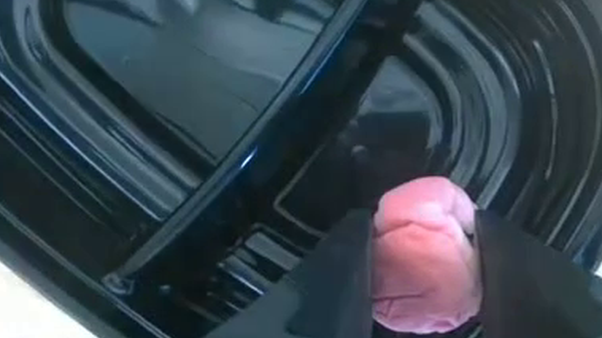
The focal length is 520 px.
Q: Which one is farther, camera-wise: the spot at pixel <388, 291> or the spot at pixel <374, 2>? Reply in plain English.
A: Of the spot at pixel <388, 291> and the spot at pixel <374, 2>, the one with the larger depth is the spot at pixel <374, 2>.
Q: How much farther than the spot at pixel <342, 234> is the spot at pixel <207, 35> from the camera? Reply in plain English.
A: Measured from the camera, the spot at pixel <207, 35> sits behind the spot at pixel <342, 234> by 4.0 inches.
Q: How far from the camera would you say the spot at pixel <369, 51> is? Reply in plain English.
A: The camera is separated from the spot at pixel <369, 51> by 6.3 inches.
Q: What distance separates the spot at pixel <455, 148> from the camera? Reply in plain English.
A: Seen from the camera, the spot at pixel <455, 148> lies at a depth of 6.5 inches.
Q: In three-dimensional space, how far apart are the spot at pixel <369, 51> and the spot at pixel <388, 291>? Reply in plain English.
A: The distance from the spot at pixel <369, 51> to the spot at pixel <388, 291> is 3.4 inches.
